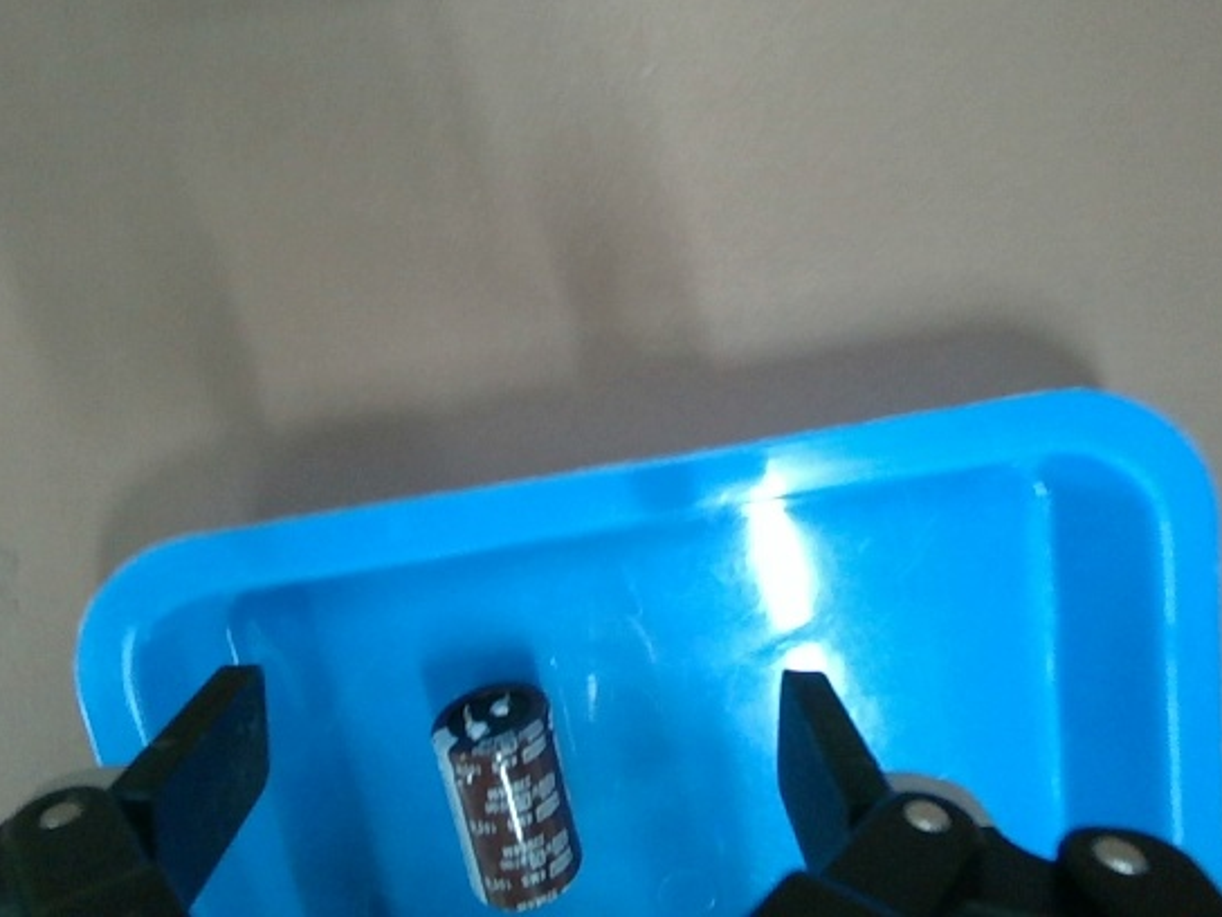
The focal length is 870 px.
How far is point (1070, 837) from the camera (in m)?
0.101
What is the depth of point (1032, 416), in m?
0.188
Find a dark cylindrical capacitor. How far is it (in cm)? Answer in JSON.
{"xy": [511, 794], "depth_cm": 20.7}
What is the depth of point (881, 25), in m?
0.202
